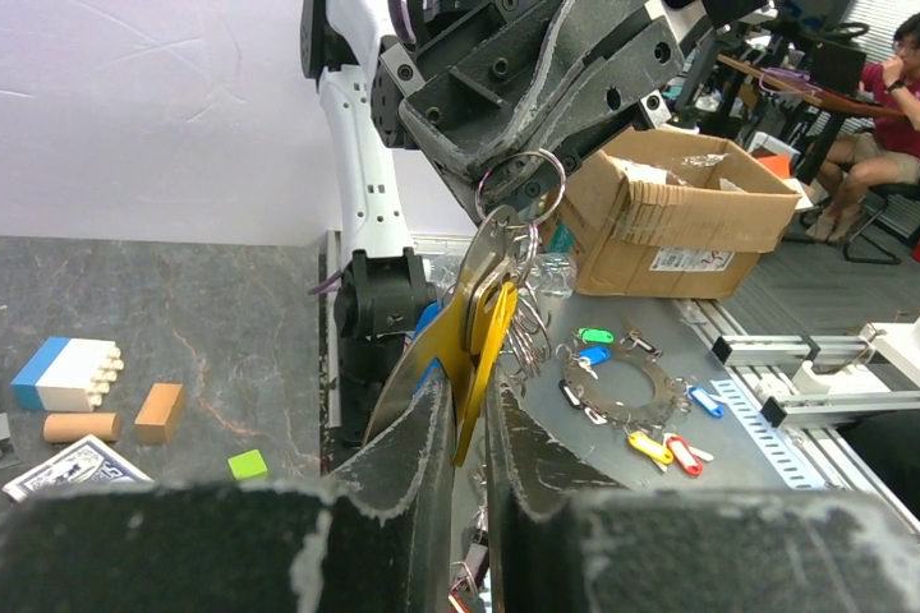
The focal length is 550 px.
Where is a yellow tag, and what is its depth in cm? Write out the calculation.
Position in the image: (642, 443)
Opposite edges: (629, 434), (672, 462)
Size in pixels = sqrt((672 - 629)**2 + (462 - 434)**2) = 51 px
Real size ~ 5.0 cm
Distance = focal length * real size / size in pixels = 550 * 5.0 / 51 = 53.9 cm
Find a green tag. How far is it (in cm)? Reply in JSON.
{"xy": [589, 335], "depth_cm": 71.7}
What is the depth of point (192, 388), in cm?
53.7
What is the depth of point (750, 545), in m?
0.03
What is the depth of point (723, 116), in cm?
387.6
